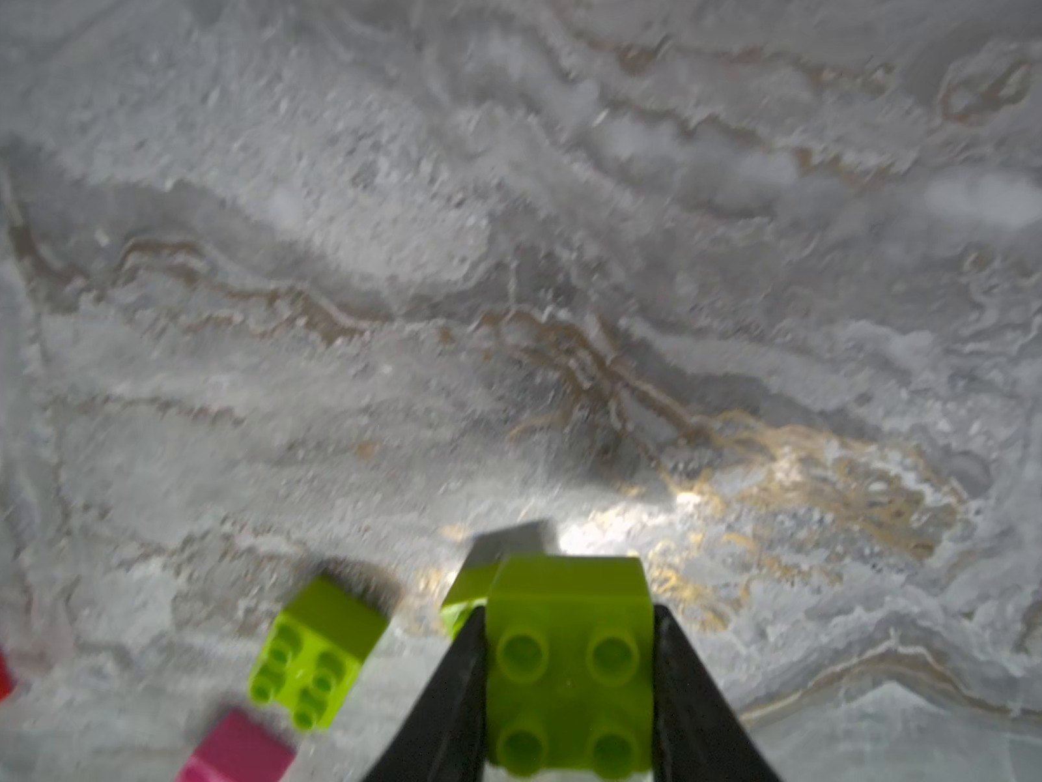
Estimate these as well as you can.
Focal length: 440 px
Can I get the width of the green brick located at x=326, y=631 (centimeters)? 3.2
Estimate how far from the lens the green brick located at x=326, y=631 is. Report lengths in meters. 0.145
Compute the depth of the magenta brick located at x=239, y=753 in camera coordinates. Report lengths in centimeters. 16.7
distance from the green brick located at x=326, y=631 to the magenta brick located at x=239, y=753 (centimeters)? 7.6
